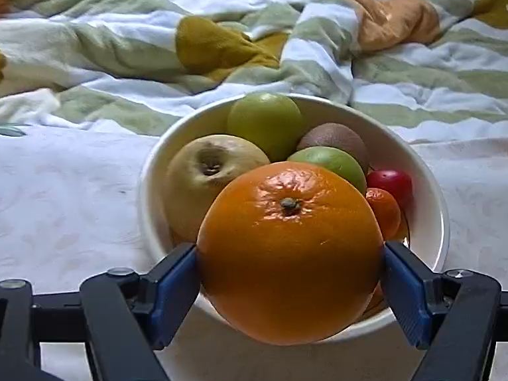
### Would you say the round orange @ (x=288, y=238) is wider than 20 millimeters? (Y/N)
Y.

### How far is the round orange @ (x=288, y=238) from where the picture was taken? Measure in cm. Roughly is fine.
12 centimeters.

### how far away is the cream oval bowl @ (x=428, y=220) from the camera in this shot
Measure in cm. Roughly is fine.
32 centimeters.

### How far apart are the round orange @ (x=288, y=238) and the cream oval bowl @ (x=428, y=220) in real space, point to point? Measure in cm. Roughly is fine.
22 centimeters.

